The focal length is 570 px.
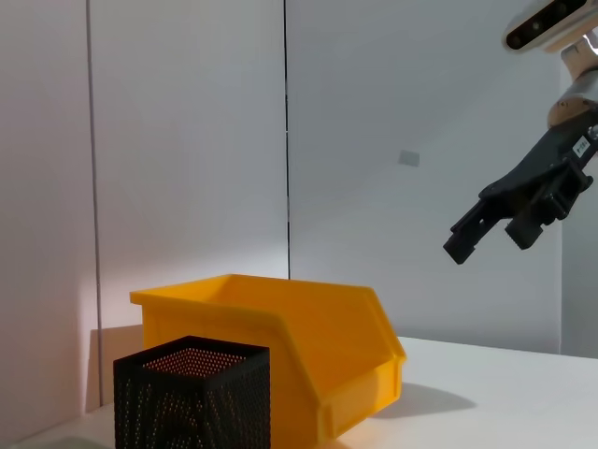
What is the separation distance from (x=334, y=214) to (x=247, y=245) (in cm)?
16.0

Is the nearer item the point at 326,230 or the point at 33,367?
the point at 33,367

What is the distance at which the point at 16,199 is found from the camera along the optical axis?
48.9 cm

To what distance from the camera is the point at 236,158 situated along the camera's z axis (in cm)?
78.8

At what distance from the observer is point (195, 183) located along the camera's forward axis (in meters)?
0.706

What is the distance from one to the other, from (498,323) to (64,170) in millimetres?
598

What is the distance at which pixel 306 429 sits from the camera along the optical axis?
42.4 cm

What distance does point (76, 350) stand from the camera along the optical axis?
549 mm

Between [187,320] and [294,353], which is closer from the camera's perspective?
[294,353]

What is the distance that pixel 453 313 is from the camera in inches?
32.54

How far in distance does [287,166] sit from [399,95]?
207 mm

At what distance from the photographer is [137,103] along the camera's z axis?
61.5 cm

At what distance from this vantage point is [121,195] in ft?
1.951

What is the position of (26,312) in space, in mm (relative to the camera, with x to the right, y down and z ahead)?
(-231, 75, 501)

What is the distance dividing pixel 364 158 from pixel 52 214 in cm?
48.6

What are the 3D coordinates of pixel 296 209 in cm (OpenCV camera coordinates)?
(0.7, -2.9, 92.0)

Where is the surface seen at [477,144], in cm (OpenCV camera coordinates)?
(25.9, -11.5, 80.0)

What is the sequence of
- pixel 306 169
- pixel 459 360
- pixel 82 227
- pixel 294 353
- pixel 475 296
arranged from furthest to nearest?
1. pixel 306 169
2. pixel 475 296
3. pixel 459 360
4. pixel 82 227
5. pixel 294 353

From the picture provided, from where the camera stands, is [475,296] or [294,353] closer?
[294,353]

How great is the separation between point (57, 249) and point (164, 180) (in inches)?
6.41

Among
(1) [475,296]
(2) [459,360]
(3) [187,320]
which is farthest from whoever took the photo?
(1) [475,296]

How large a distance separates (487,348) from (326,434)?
1.341 ft

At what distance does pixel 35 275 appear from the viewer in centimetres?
50.7
